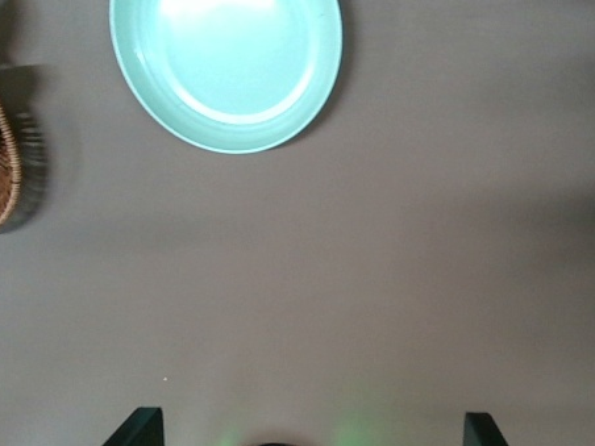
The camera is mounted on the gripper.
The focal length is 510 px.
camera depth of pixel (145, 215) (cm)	55.0
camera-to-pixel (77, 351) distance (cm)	64.5
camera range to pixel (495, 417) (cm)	55.4
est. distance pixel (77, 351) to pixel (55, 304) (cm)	6.8
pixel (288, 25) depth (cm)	44.4
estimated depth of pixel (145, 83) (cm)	47.5
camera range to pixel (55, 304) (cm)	62.3
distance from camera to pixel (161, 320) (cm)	59.9
